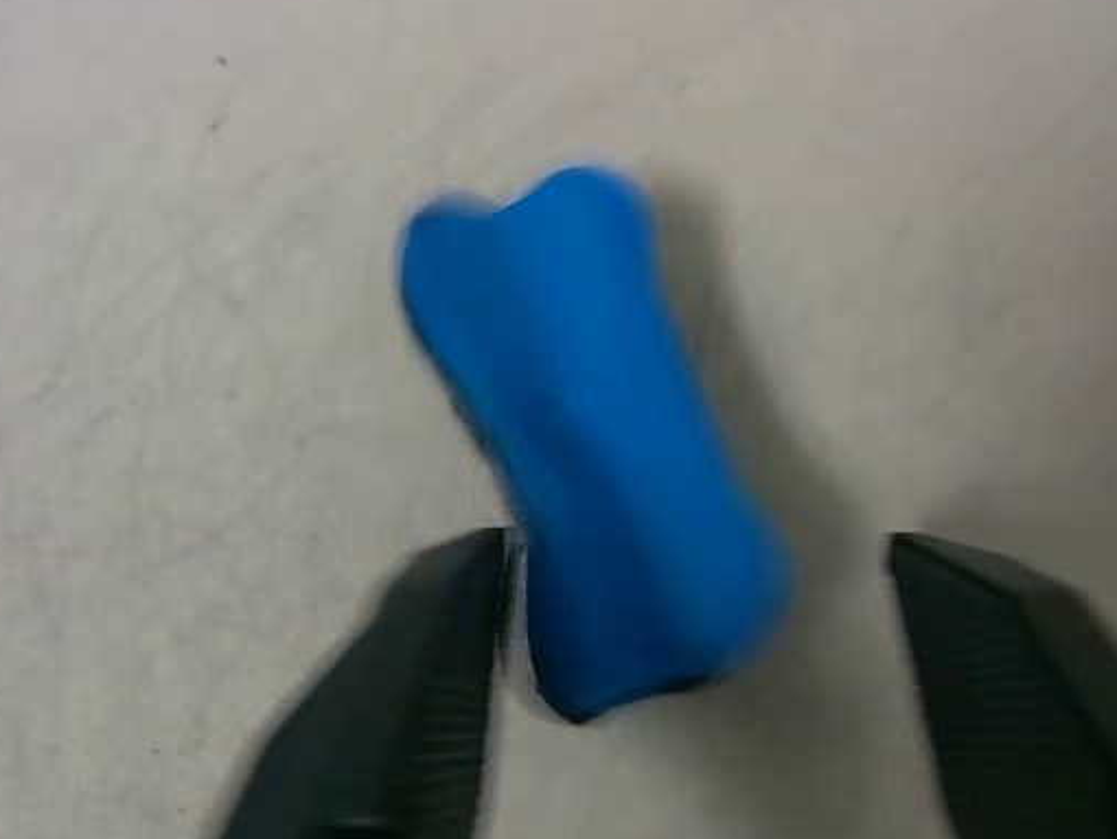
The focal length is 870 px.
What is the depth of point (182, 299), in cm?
14.0
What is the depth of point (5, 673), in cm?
12.3
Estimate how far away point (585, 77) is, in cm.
14.3
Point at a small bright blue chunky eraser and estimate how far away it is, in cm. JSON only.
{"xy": [658, 579], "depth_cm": 9.8}
